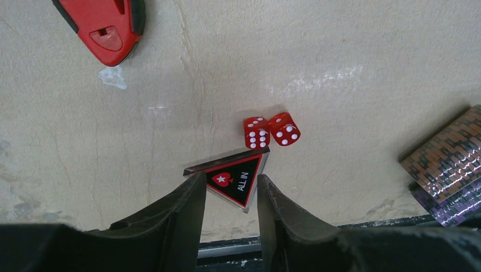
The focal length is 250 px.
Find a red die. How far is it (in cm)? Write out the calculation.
Position in the image: (286, 133)
Endpoints: (275, 115), (292, 143)
Size in the image = sqrt((292 - 275)**2 + (143 - 115)**2) = 33 px
True size ~ 2.3 cm
Distance = focal length * true size / size in the image = 250 * 2.3 / 33 = 17.4 cm
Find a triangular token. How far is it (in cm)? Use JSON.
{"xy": [232, 171], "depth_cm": 19.7}
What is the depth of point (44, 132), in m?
0.17
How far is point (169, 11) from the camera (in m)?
0.14
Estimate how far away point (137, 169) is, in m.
0.20
